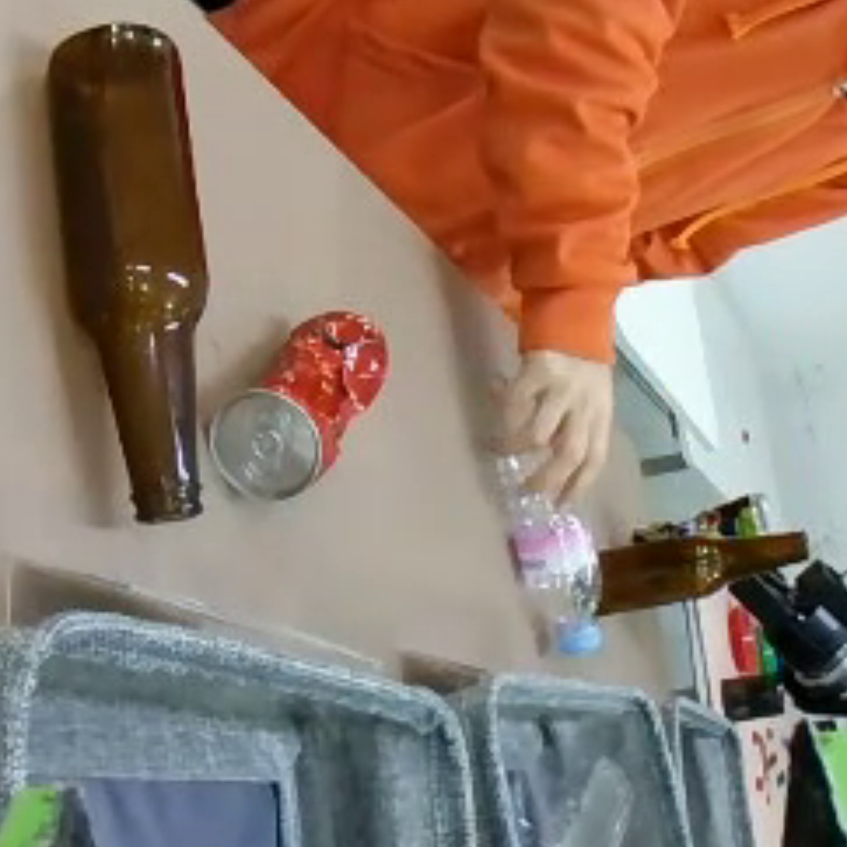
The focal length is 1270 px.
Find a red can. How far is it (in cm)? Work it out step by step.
Pixel: (295, 400)
Edges: (264, 371), (342, 441)
Size in pixels = sqrt((342 - 264)^2 + (441 - 371)^2) = 105 px
Actual size: about 4.8 cm
Depth = focal length * actual size / size in pixels = 1270 * 4.8 / 105 = 58.1 cm
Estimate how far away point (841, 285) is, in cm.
357.6
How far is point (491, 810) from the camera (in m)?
0.547
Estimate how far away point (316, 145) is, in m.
0.720
